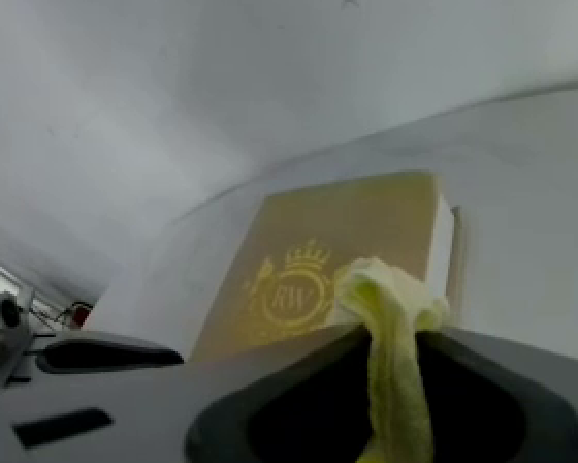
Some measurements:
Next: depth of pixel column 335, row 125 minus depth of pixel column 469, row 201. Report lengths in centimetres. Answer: Taking pixel column 469, row 201 as the reference, pixel column 335, row 125 is farther away by 11.1 cm.
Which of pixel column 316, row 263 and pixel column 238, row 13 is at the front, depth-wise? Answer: Out of pixel column 316, row 263 and pixel column 238, row 13, closest to the camera is pixel column 316, row 263.
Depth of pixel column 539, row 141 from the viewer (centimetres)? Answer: Pixel column 539, row 141 sits 16.0 cm from the camera.
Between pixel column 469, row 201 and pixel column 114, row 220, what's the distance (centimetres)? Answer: The 3D distance between pixel column 469, row 201 and pixel column 114, row 220 comes to 65.8 cm.
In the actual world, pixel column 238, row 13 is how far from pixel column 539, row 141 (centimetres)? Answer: Pixel column 238, row 13 and pixel column 539, row 141 are 25.9 cm apart.
